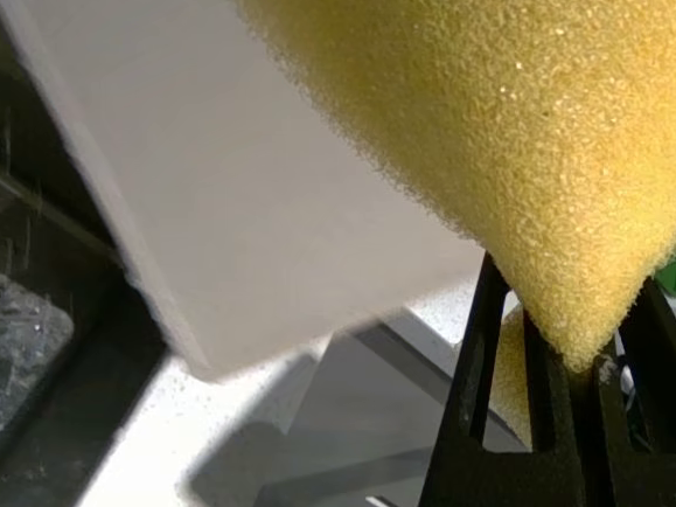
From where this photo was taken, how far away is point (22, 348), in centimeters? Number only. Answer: 68.3
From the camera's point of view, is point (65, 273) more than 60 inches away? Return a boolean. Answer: false
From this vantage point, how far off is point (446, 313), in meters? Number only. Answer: 0.673
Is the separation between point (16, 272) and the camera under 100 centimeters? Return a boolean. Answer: true
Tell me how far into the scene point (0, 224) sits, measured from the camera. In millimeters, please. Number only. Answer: 706
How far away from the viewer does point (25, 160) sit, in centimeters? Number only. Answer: 70.0
